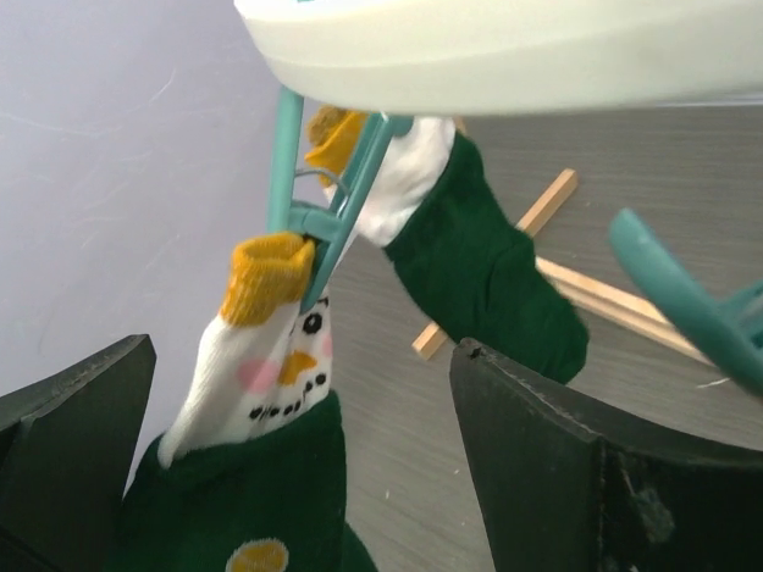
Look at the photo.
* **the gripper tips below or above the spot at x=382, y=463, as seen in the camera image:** above
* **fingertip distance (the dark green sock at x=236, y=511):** 4.8 cm
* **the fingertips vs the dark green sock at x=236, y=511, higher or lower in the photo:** higher
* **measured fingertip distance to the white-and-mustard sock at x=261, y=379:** 1.5 cm
